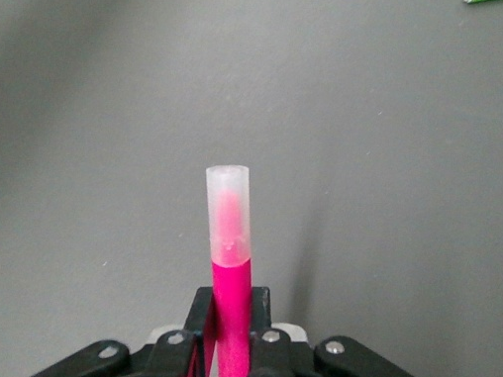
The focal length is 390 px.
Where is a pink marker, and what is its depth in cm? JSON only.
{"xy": [228, 182], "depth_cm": 13.2}
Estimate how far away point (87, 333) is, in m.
0.29
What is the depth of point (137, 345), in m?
0.29
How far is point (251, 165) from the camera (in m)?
0.36
